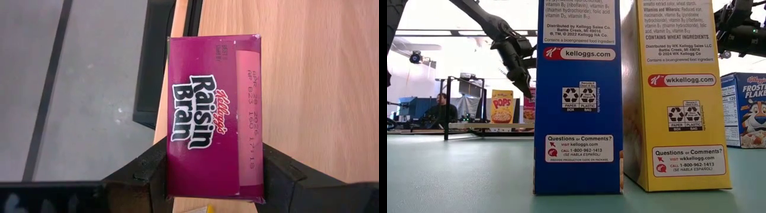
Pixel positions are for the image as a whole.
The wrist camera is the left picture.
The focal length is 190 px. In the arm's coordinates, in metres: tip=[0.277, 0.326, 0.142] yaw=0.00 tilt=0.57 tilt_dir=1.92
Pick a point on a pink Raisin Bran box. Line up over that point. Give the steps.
Pink Raisin Bran box: at (214, 112)
Where the gripper would land: (208, 141)
Gap right in the picture ≈ 0.007 m
Gap up in the picture ≈ 0.011 m
Picture right, in the arm's axes = (cos(yaw), sin(yaw)) = (cos(0.00), sin(0.00)) = (1.000, 0.000)
Picture up, in the arm's axes = (-sin(yaw), cos(yaw)) = (0.000, 1.000)
Move = gap right × picture right + gap up × picture up = 0.007 × (1.000, 0.000) + 0.011 × (0.000, 1.000) = (0.007, 0.011) m
New position = tip + move = (0.277, 0.326) + (0.007, 0.011) = (0.284, 0.337) m
Length of the move = √(0.007² + 0.011²) = 0.013 m
Lined up before the move (within 0.02 m)? 0.013 < 0.02, so yes
